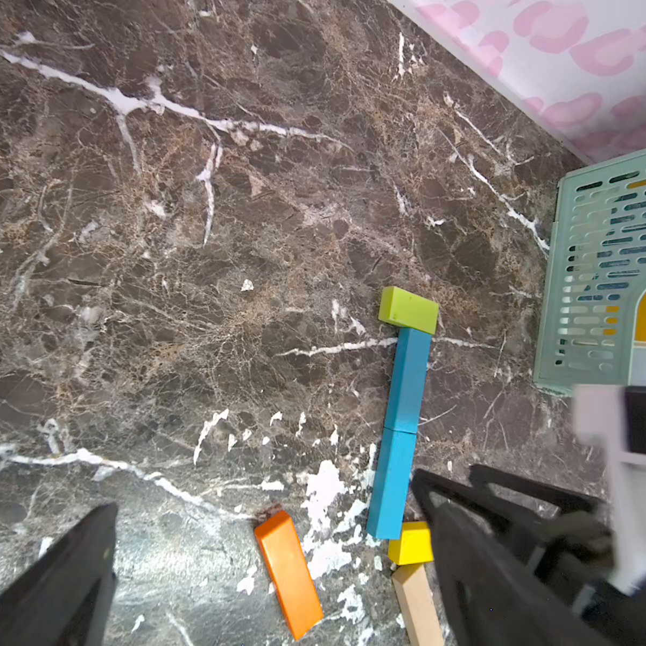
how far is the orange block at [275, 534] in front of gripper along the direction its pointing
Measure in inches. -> Around 5 inches
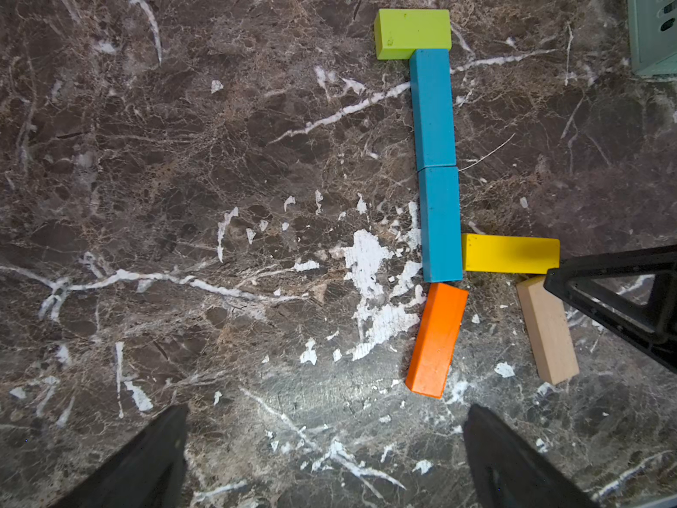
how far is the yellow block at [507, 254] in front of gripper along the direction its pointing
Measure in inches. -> Around 6 inches
